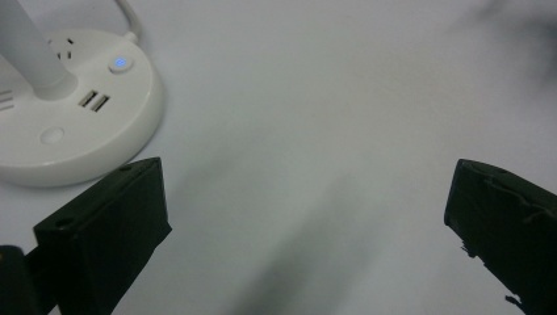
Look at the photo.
estimated depth of the spot at (264, 253) ... 17 cm
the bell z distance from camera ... no bell visible
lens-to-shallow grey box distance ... shallow grey box not visible
the spot at (511, 253) vs the spot at (172, 268) nearer ... the spot at (511, 253)
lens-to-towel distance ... not in frame
small blue-lit button (x, y) ... (120, 63)
